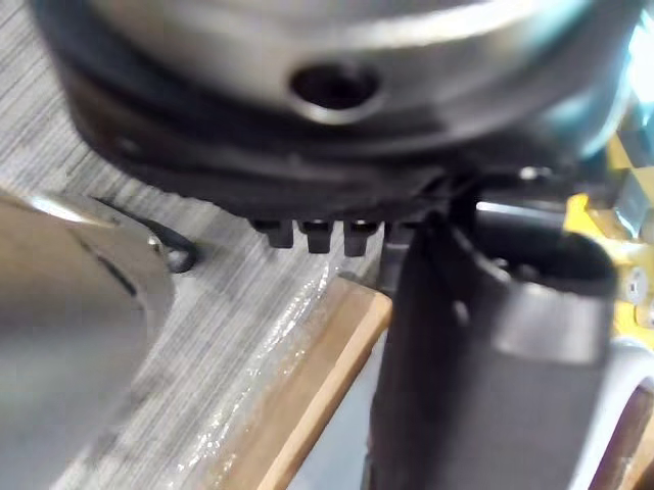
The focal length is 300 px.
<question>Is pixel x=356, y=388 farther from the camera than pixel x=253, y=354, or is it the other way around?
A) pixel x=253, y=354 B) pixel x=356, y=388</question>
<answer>A</answer>
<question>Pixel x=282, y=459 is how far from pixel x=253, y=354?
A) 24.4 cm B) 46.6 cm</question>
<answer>A</answer>
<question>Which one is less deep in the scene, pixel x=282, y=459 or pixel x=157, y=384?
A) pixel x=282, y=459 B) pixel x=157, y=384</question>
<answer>A</answer>
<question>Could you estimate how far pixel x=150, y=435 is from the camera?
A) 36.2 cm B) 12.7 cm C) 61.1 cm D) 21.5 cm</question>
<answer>C</answer>
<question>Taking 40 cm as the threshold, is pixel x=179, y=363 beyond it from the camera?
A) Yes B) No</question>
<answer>A</answer>
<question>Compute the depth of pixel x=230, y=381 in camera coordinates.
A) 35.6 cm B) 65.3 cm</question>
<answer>B</answer>
